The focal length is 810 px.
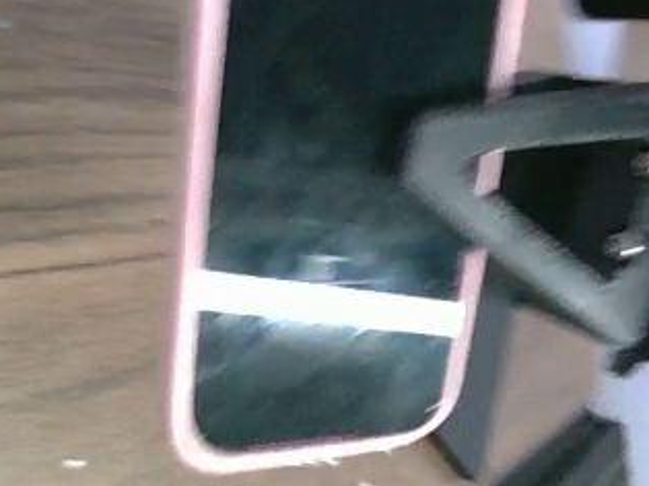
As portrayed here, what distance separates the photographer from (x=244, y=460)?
0.584 ft

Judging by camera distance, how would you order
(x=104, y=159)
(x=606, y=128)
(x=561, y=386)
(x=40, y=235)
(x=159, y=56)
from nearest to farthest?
(x=606, y=128)
(x=40, y=235)
(x=104, y=159)
(x=159, y=56)
(x=561, y=386)

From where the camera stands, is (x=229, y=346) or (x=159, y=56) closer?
(x=229, y=346)

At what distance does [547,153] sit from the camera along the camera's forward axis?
0.223 metres

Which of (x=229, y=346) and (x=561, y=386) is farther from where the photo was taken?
(x=561, y=386)

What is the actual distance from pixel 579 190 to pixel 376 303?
6.6 centimetres

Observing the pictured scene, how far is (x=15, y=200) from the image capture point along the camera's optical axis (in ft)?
0.824

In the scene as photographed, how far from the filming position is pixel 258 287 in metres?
0.171

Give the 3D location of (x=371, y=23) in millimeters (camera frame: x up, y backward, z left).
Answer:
(46, -169, -10)

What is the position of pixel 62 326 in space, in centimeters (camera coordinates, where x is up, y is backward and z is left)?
(-2.7, -26.2, 8.5)

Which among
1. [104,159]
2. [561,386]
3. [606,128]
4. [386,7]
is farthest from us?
[561,386]

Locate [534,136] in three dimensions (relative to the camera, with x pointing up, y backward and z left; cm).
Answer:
(2.4, -18.6, -4.8)

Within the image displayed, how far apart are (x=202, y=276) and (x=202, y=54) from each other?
0.044 meters

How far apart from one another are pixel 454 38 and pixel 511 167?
58 millimetres

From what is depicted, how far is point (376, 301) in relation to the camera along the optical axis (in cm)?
18.4

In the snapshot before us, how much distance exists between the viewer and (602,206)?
20.4cm

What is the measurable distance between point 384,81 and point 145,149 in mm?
148

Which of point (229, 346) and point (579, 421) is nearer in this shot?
point (229, 346)

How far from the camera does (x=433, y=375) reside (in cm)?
19.7

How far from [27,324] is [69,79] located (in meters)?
0.084

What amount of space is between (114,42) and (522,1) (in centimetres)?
16.2

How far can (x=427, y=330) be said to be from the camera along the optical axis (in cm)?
19.3

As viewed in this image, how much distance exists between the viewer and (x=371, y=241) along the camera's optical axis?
0.591 feet
